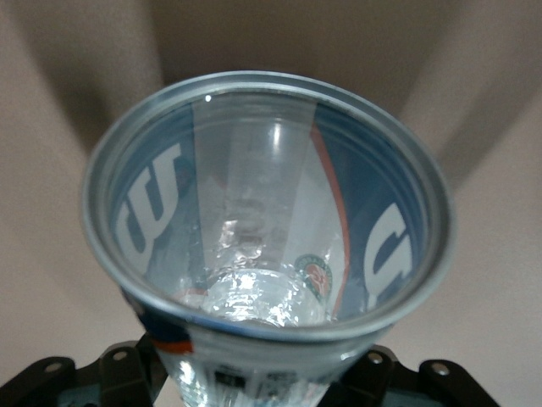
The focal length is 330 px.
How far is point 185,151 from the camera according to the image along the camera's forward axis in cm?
11.8

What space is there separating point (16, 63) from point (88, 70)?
0.019 meters

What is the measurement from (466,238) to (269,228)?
0.092 m

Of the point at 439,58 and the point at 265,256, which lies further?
the point at 265,256

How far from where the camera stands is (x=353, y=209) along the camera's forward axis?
131mm

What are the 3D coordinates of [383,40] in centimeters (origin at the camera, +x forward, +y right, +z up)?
(9.2, 3.1, 4.7)

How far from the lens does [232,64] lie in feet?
0.322

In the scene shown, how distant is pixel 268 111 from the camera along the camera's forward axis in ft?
0.372

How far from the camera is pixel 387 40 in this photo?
0.302ft

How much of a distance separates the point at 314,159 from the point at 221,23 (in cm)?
5.7

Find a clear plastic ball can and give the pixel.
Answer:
(267, 220)

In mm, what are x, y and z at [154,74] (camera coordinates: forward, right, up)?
(100, -37, 41)

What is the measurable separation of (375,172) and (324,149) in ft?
0.066

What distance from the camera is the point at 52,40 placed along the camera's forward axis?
9.2 centimetres

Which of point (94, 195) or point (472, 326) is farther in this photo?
point (472, 326)

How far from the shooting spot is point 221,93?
0.350 ft

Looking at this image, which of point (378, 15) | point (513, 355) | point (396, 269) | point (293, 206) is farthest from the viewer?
point (513, 355)

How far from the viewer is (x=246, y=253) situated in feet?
0.543
